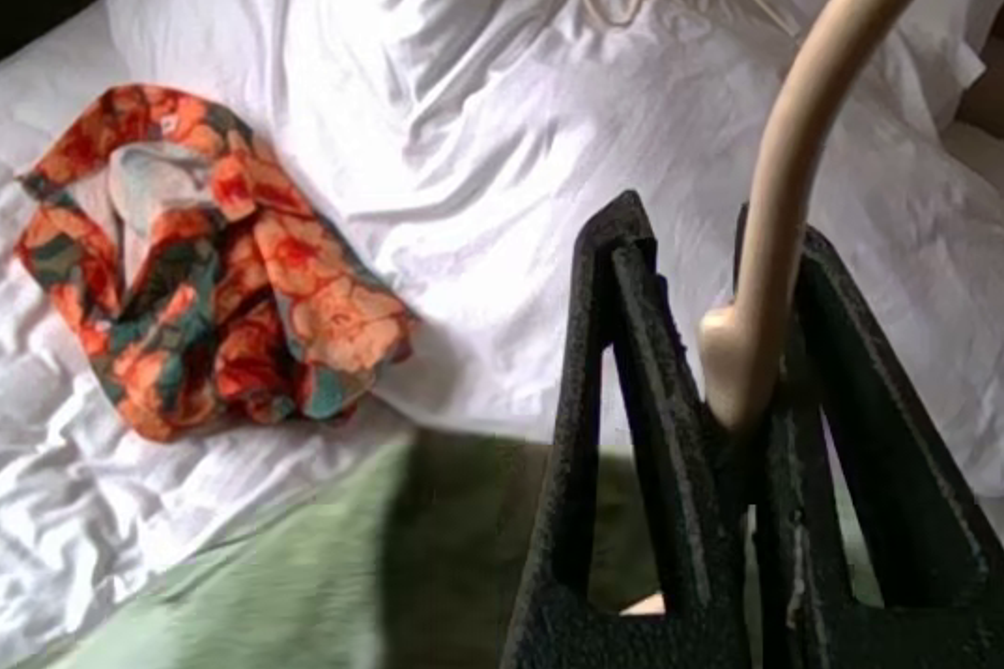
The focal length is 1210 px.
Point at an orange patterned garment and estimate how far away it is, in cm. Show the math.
Position in the image: (219, 301)
Endpoints: (94, 368), (297, 191)
Apparent span = sqrt((297 - 94)^2 + (368 - 191)^2) = 269 px
Physical span: about 22.6 cm
Depth = focal length * physical span / apparent span = 1210 * 22.6 / 269 = 101.7 cm
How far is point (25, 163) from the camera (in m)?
1.184
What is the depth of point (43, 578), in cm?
87.2
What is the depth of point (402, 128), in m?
1.041
